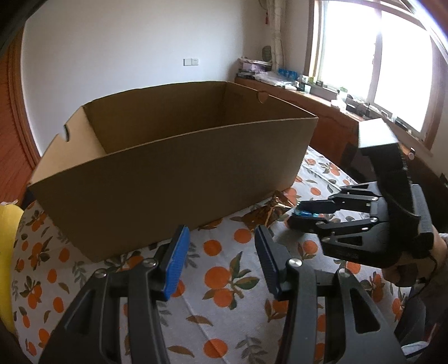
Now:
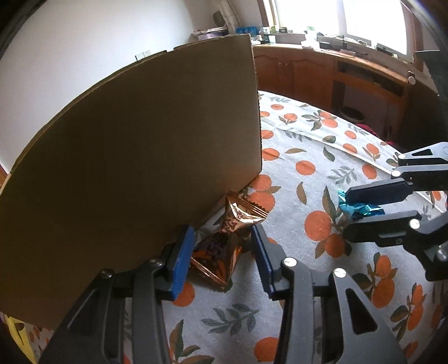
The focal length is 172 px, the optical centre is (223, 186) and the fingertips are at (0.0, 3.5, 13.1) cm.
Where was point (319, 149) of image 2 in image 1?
[325, 184]
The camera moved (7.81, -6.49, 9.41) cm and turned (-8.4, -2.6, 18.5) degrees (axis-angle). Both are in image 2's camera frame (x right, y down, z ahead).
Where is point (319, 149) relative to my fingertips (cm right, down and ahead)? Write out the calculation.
In image 1: (325, 184)
Lens distortion: too large to triangulate
Estimated depth: about 18.6 cm
Right of the camera: about 12.0 cm
Down from the camera: about -4.6 cm
From the fingertips = (right, down, depth) - fingertips = (12.0, -4.6, 18.6) - (0.0, 3.5, 13.1) = (12.0, -8.1, 5.5) cm
Between the fingers? no
